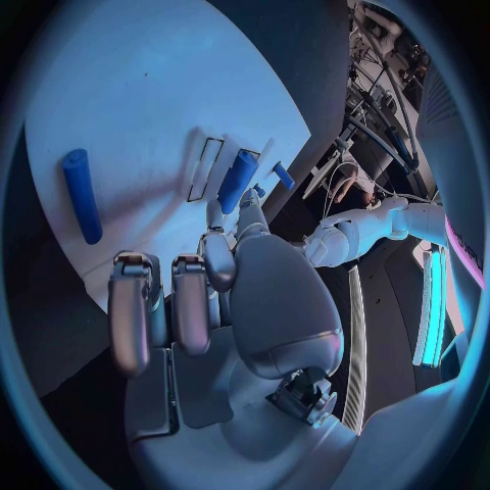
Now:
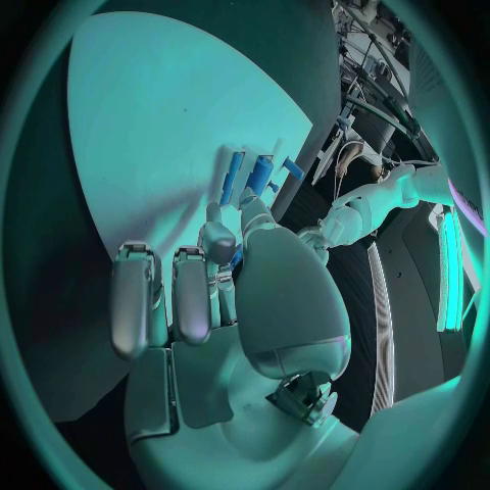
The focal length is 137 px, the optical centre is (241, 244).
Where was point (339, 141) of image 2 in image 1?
[335, 161]
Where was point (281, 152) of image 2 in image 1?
[271, 154]
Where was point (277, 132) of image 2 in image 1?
[269, 130]
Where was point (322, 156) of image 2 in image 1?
[315, 173]
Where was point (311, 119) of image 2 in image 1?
[311, 129]
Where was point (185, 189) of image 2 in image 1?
[145, 174]
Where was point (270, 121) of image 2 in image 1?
[261, 115]
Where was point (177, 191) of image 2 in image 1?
[135, 175]
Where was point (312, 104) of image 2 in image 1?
[314, 113]
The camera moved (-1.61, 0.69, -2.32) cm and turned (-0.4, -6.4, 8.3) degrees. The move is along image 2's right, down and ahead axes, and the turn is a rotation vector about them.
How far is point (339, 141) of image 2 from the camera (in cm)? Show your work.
In image 1: (335, 161)
Lens distortion: too large to triangulate
Depth ≈ 116.0 cm
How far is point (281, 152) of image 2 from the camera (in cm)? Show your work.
In image 1: (271, 154)
Lens distortion: too large to triangulate
Depth ≈ 21.6 cm
